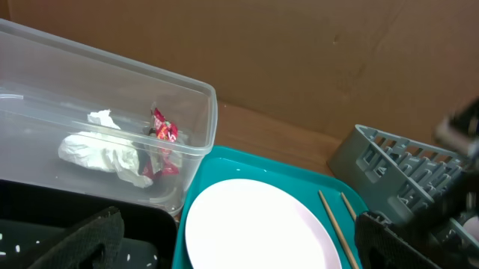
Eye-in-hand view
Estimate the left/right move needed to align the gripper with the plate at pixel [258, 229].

23mm to the right

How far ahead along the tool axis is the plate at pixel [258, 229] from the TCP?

150mm

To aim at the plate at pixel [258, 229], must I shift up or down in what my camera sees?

down

